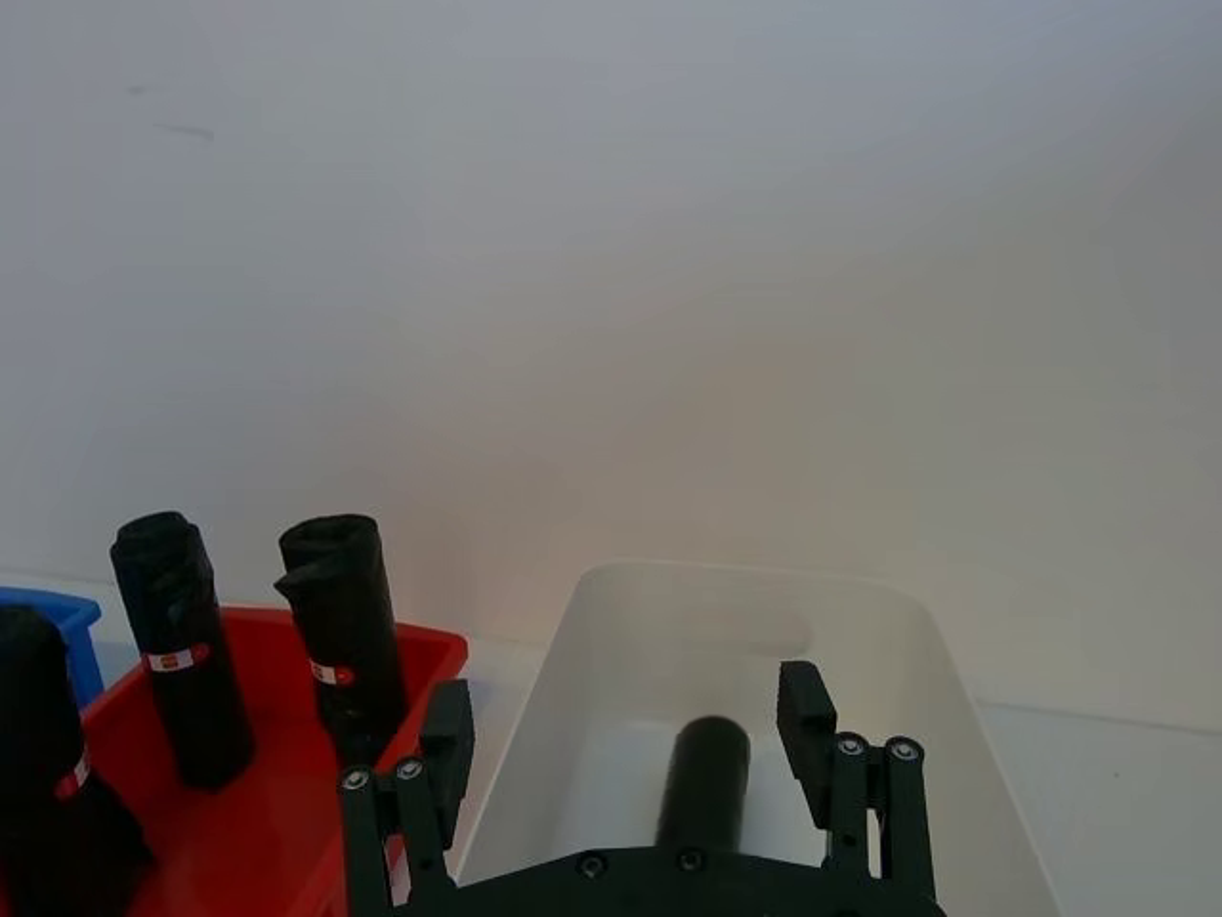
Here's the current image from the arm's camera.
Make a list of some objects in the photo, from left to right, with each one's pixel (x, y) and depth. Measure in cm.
- black bag roll: [69, 847], 31.8 cm
- blue plastic bin: [73, 616], 46.3 cm
- black bag roll: [163, 570], 37.2 cm
- red plastic bin: [266, 843], 39.5 cm
- black bag roll: [337, 589], 36.0 cm
- white plastic bin: [640, 652], 45.3 cm
- black cylinder: [707, 778], 37.9 cm

